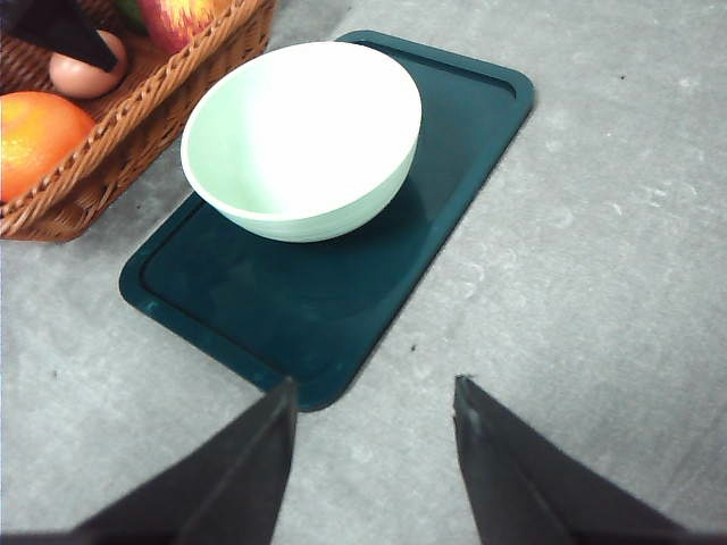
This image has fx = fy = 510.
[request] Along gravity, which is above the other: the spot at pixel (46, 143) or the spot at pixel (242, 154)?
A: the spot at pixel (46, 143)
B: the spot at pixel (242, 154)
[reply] A
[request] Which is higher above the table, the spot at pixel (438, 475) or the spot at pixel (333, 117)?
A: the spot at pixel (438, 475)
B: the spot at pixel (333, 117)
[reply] B
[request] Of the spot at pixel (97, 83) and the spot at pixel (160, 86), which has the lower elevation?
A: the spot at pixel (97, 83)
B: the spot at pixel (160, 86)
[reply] A
